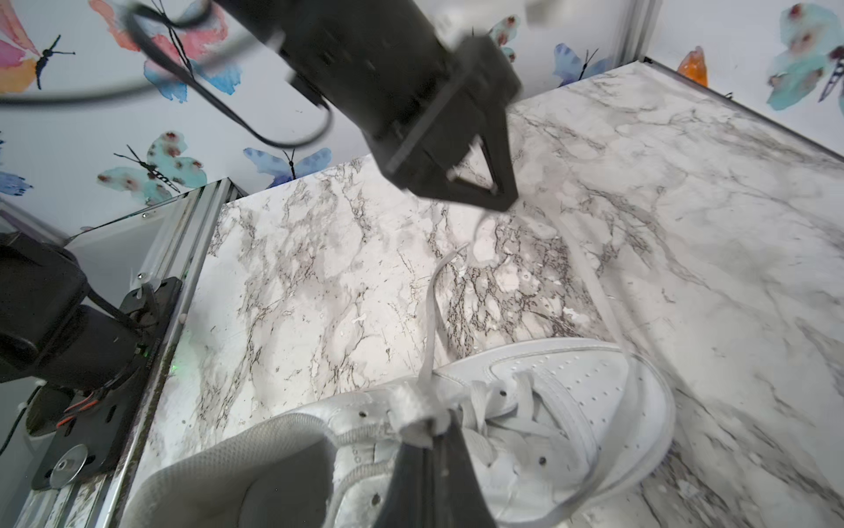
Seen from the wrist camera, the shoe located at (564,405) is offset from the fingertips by seven centimetres right.
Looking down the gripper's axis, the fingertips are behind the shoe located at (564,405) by five centimetres.
